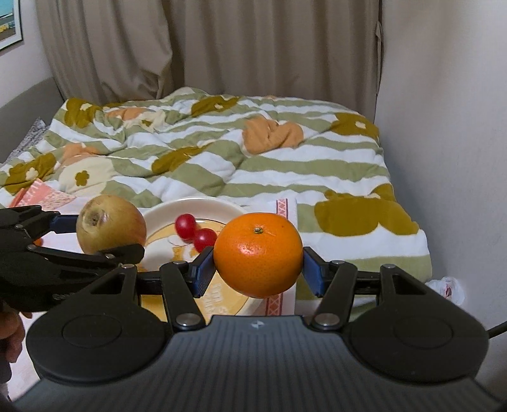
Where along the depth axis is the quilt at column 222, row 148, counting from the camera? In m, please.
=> Around 0.726 metres
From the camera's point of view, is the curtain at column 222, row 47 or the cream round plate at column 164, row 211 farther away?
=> The curtain
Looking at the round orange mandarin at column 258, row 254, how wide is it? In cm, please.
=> Around 4.9 centimetres
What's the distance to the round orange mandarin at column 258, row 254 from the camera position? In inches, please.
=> Around 4.6 inches
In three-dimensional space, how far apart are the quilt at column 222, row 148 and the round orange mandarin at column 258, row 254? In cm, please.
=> Around 64.4 centimetres
